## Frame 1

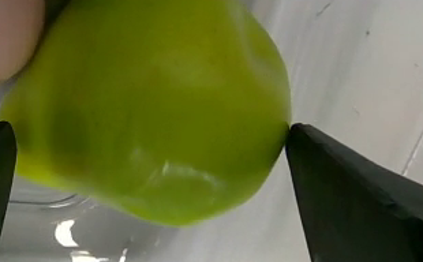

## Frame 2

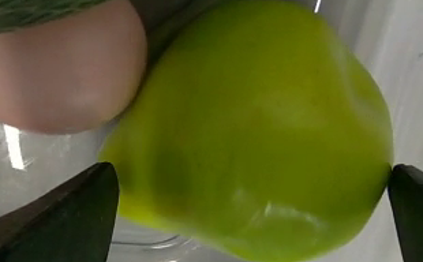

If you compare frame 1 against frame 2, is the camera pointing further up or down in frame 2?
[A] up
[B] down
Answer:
A
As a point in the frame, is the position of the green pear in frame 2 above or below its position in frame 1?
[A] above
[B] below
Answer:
B
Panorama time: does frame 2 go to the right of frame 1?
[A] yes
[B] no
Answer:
B
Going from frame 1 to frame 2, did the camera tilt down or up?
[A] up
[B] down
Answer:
A
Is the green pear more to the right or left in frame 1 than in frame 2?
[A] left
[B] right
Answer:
A
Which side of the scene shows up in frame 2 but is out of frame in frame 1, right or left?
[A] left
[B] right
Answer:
A
